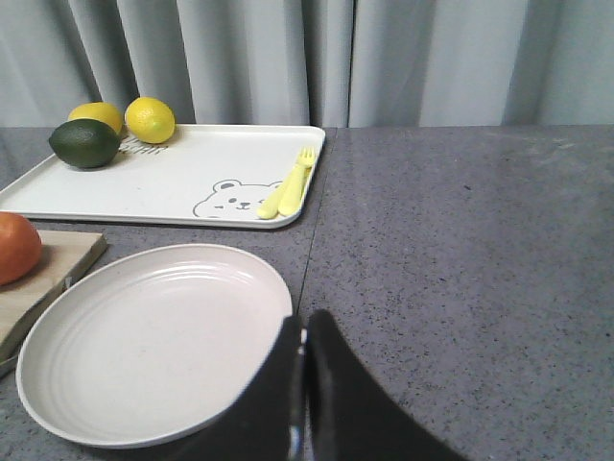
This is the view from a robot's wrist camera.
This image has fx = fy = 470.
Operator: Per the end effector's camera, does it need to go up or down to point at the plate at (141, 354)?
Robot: down
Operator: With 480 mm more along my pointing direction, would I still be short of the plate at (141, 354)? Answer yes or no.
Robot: no
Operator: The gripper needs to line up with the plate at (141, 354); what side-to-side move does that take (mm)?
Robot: left 129 mm
